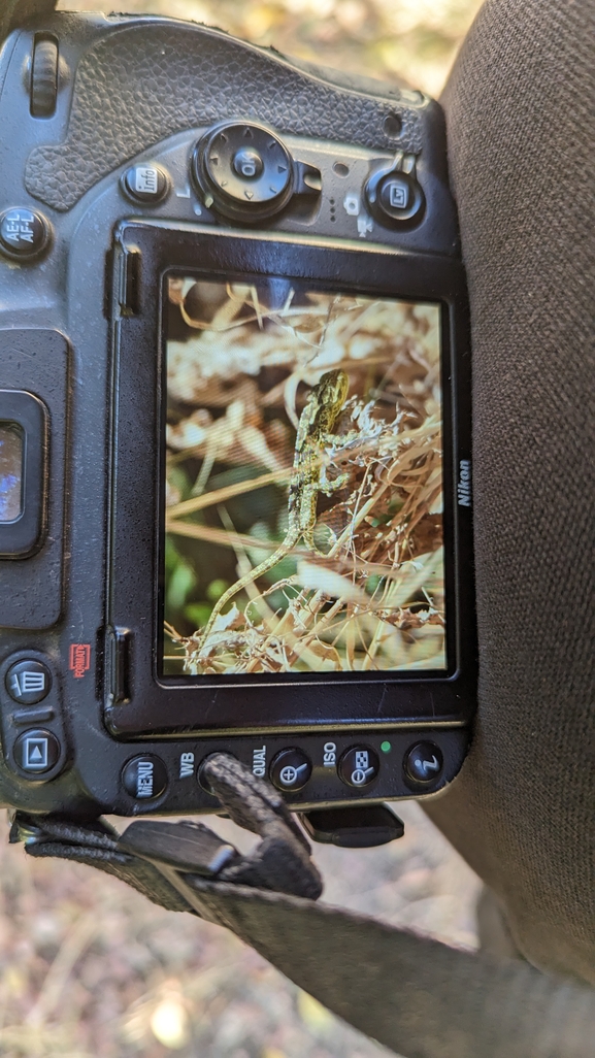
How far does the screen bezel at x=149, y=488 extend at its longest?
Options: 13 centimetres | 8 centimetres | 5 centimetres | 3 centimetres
8 centimetres
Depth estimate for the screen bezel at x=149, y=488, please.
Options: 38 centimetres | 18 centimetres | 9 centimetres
18 centimetres
